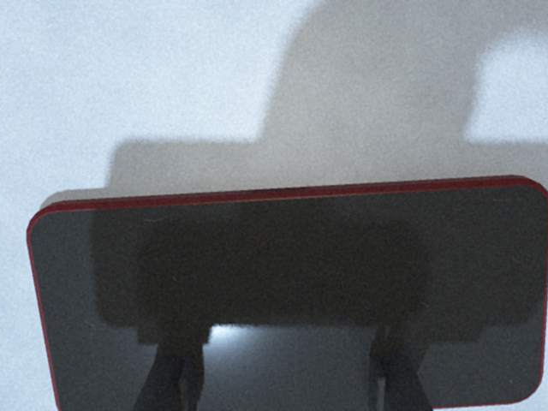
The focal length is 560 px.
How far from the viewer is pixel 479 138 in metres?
0.164

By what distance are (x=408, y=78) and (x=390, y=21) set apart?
1.7 centimetres

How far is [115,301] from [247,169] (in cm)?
5.6

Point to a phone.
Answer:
(298,292)

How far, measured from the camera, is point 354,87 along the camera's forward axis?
161 mm

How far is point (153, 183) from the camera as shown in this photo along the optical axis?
16.9 cm

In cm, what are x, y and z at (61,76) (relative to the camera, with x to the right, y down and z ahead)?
(-6.0, -3.6, 16.2)

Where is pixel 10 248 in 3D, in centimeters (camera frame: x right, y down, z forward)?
(-8.0, 1.3, 17.5)

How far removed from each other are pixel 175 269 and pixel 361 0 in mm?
93

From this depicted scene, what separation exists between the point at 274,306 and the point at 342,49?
78 mm

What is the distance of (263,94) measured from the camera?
16.2 centimetres

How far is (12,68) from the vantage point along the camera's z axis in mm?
162

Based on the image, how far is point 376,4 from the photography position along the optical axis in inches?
6.13

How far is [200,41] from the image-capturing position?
6.27 inches

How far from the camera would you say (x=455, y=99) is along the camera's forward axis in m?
0.162
